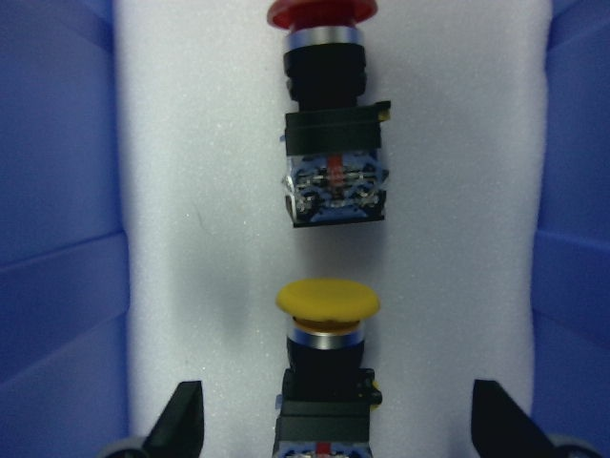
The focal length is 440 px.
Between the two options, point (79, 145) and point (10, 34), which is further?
point (79, 145)

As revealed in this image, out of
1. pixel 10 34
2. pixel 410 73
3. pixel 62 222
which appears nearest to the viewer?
pixel 10 34

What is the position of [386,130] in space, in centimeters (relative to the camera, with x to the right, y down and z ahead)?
(3.2, -4.1, 18.0)

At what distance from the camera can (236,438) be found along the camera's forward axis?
0.194 metres

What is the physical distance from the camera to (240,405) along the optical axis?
0.633ft

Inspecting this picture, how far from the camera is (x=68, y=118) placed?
149 mm

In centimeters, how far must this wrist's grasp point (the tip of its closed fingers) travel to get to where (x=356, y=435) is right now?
1.8

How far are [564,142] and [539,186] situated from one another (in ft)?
0.071

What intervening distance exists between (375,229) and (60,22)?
0.135 meters

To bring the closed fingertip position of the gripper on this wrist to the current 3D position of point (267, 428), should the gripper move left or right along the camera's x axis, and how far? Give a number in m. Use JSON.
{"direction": "left", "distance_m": 0.030}

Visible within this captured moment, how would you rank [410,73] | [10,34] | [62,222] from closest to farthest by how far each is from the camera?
[10,34]
[62,222]
[410,73]

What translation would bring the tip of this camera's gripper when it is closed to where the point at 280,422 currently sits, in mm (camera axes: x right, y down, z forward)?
(-22, 13, 2)

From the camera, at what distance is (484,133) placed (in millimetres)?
180

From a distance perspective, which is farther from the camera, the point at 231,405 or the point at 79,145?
the point at 231,405

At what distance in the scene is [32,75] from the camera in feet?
0.429

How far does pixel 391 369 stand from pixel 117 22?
0.182m

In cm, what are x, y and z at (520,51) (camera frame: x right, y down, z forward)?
(8.5, -7.1, 17.5)

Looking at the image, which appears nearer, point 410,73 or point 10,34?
point 10,34

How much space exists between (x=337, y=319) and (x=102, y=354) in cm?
9.1

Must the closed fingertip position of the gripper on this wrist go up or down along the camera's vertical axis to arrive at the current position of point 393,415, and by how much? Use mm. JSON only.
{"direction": "down", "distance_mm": 23}

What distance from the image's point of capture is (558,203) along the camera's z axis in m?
0.170

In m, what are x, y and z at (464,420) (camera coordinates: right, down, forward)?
(0.069, 0.083, 0.194)

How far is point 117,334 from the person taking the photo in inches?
7.13

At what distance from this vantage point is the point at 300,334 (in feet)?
0.527

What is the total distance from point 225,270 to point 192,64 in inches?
3.34

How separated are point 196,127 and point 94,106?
0.124ft

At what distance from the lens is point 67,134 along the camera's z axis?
0.486 ft
